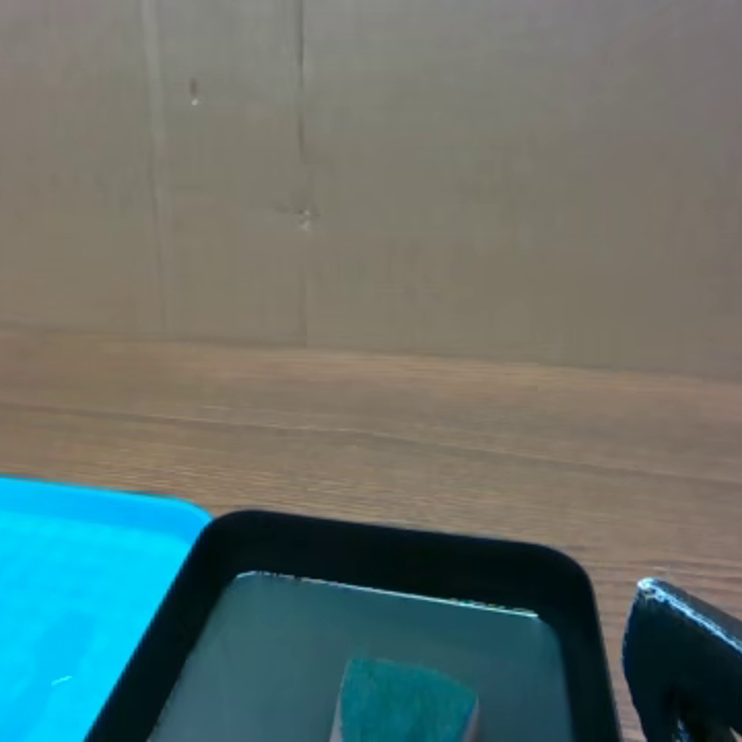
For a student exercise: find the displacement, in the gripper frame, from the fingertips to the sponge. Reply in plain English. The move is 39 millimeters right, 152 millimeters down and 107 millimeters forward.
